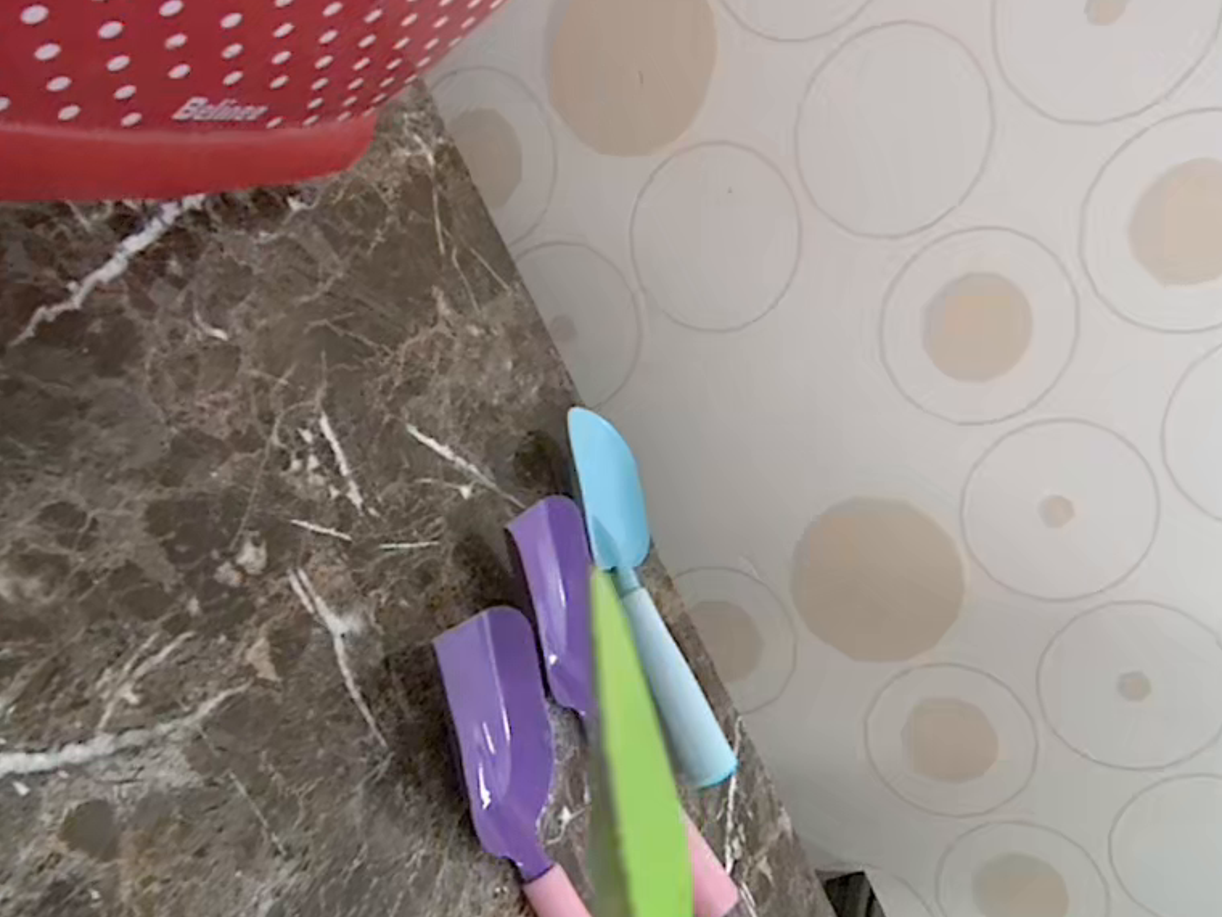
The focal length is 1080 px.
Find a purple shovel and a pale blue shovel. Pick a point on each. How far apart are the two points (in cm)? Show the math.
Purple shovel: pixel (552, 530), depth ~ 50.6 cm
Pale blue shovel: pixel (701, 750), depth ~ 56.0 cm
Difference in the image plane ~ 13.2 cm
Depth difference = 56.0 - 50.6 = 5.4 cm
Total distance = sqrt(difference in the image plane**2 + depth difference**2) = sqrt(13.2**2 + 5.4**2) = 14.3 cm
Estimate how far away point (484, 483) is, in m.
0.523
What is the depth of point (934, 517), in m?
0.661
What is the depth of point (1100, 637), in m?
0.650
